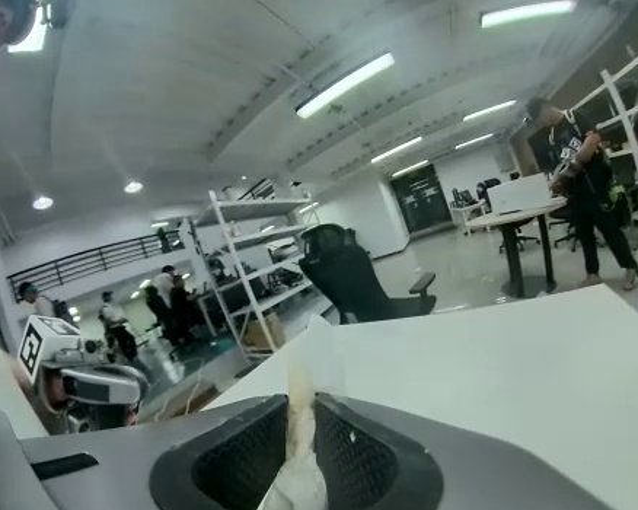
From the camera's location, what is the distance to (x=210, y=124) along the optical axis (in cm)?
239.4

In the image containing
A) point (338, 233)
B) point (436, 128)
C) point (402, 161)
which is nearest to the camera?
point (338, 233)

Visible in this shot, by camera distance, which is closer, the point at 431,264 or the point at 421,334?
the point at 421,334

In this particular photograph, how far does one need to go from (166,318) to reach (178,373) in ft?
3.878

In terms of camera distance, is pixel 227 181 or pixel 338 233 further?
pixel 227 181

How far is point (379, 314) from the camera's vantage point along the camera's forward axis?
1.068m

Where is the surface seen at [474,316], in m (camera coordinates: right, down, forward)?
(0.321, 0.116, 0.396)

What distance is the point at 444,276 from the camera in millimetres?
3026

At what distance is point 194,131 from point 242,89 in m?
0.799

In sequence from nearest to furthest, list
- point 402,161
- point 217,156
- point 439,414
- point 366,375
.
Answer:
point 439,414, point 366,375, point 217,156, point 402,161

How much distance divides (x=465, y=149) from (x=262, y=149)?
4738mm

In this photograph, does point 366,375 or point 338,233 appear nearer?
point 366,375

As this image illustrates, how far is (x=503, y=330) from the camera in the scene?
0.311m

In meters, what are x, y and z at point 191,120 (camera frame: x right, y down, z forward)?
(-1.413, -1.607, 2.172)

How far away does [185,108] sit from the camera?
1.968 m

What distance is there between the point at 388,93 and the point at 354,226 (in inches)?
126.72

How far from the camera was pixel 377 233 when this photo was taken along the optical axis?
5.491 metres

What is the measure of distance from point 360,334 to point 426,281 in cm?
80.1

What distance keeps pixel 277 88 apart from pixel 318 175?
3456mm

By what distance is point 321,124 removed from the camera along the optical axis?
11.303 feet

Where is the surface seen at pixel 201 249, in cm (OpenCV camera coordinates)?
(-141.2, -9.3, 247.7)

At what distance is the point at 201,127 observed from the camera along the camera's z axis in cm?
236.5

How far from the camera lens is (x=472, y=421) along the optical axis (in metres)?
0.178
